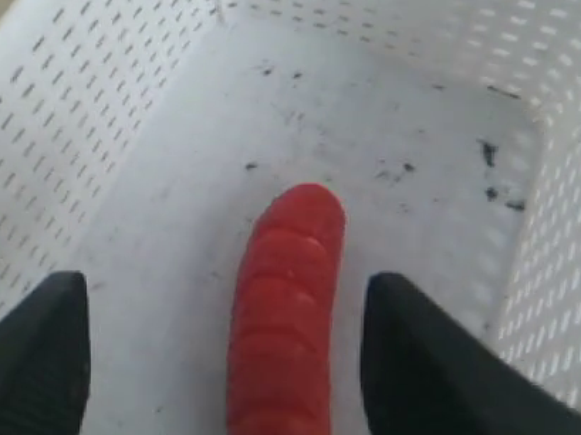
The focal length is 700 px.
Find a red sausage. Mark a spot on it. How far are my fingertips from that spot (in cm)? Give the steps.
Where the fingertips would meet: pixel (231, 325), depth ≈ 12.0 cm
Red sausage: pixel (286, 313), depth ≈ 18.7 cm
Ahead = object depth − fingertip depth = 18.7 − 12.0 = 6.7 cm
Right of the fingertips ≈ 1.5 cm
Down from the fingertips ≈ 1.6 cm
Straight-line distance = √(ahead² + right² + down²) = √(6.7² + 1.5² + 1.6²) = 7.0 cm
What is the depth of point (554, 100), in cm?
22.4
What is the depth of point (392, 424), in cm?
10.3
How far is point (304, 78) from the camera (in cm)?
25.2
